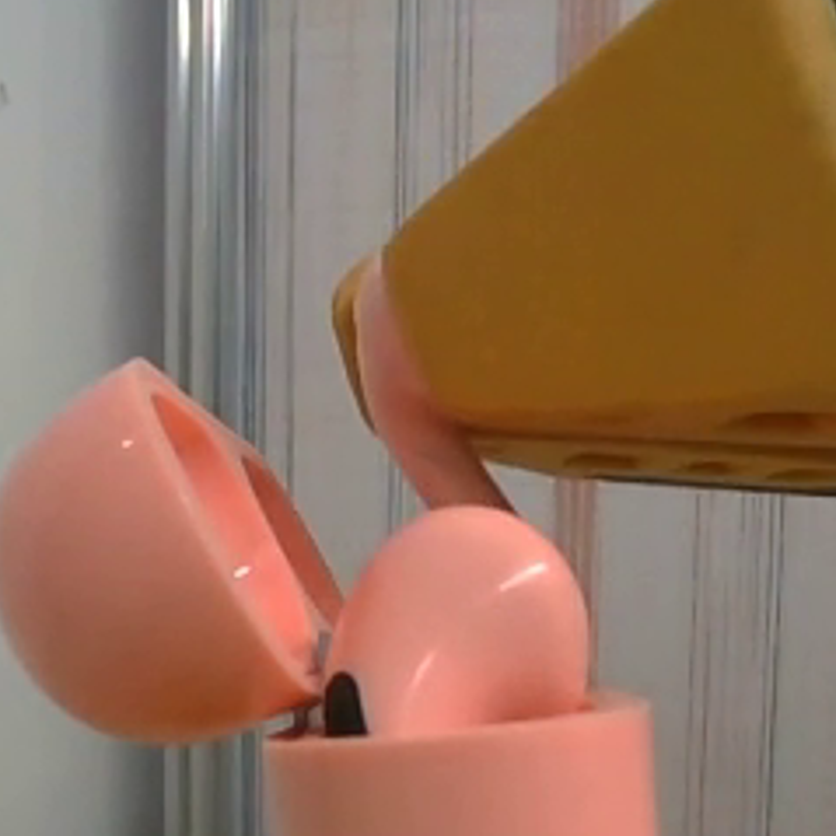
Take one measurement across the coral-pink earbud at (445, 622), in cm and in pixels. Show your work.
Real size ≈ 1.4 cm
Opposite edges: (337, 622), (585, 622)
Size in pixels = 585 − 337 = 248 px
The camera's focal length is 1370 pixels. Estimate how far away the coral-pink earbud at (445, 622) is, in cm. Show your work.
Distance = focal length × real size ÷ size in pixels = 1370 × 1.4 ÷ 248 = 7.7 cm
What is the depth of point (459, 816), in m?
0.07
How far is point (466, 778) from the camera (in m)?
0.07
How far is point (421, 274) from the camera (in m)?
0.10
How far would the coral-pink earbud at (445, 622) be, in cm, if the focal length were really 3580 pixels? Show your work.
Distance = focal length × real size ÷ size in pixels = 3580 × 1.4 ÷ 248 = 20.2 cm
